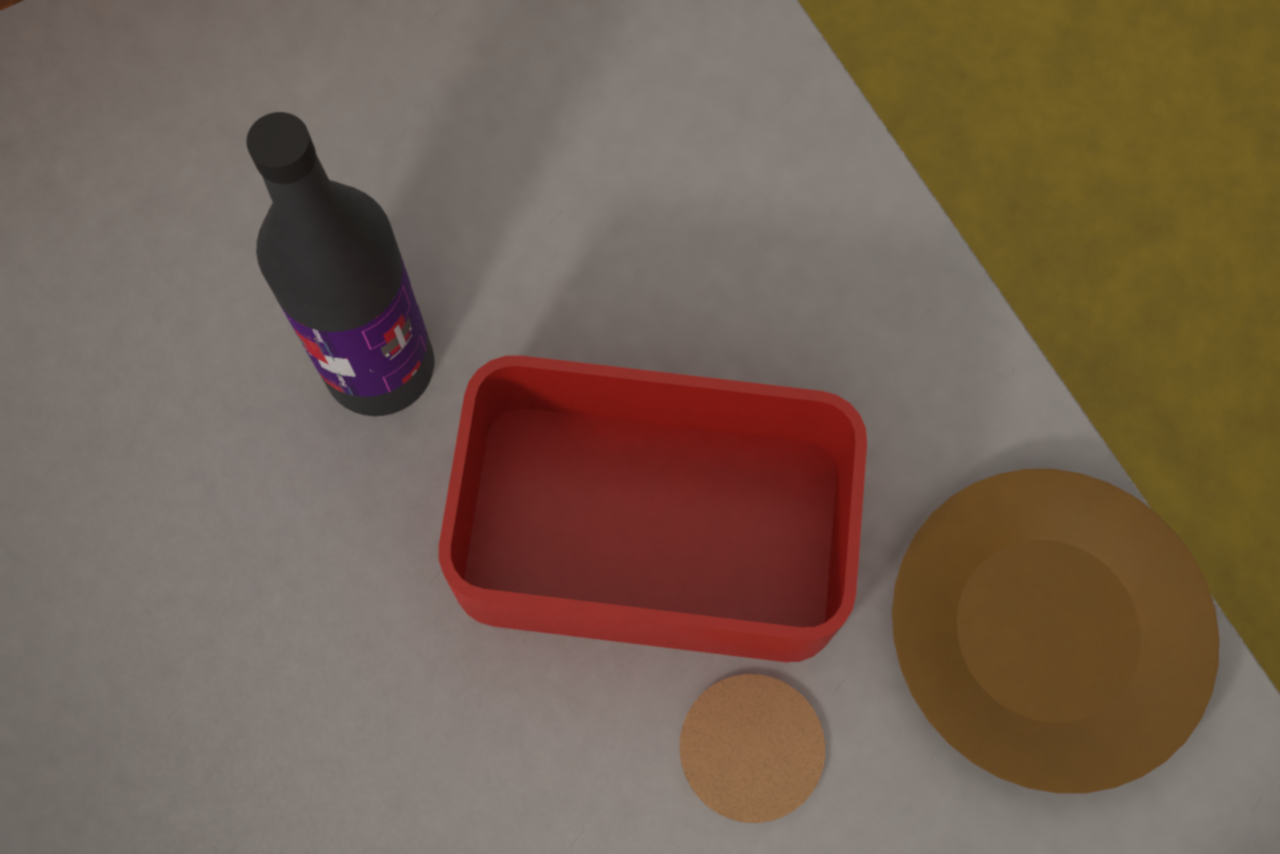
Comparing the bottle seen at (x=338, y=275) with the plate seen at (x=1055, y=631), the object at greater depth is the plate.
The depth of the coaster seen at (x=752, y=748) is 88.6 cm.
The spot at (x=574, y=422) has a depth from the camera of 95.2 cm.
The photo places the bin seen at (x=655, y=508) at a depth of 93.4 cm.
